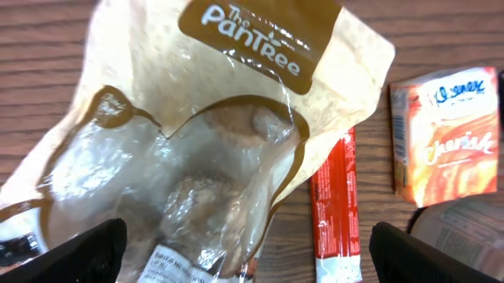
The up/down move of the end effector in its own frame that lines it up with the orange Kleenex pack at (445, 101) is 3.2 cm up.
In the plane at right angles to the fingers, the tool must move to align with the bag at (228, 86) by 1.0 cm left and 4.4 cm up.
The horizontal offset in the image from the tool tip to the orange Kleenex pack is 10.8 cm right.
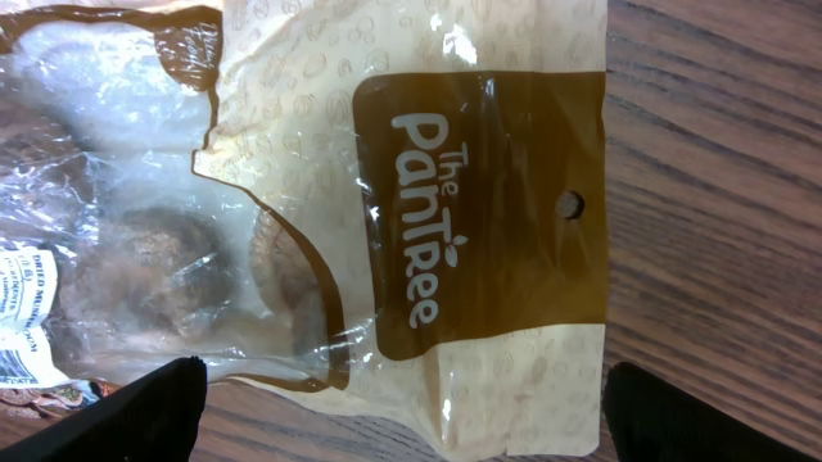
The up/down move of the end effector in its own frame that lines it up with the bag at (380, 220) is 3.3 cm up.
The horizontal offset in the image from the tool tip to the bag is 0.6 cm left.
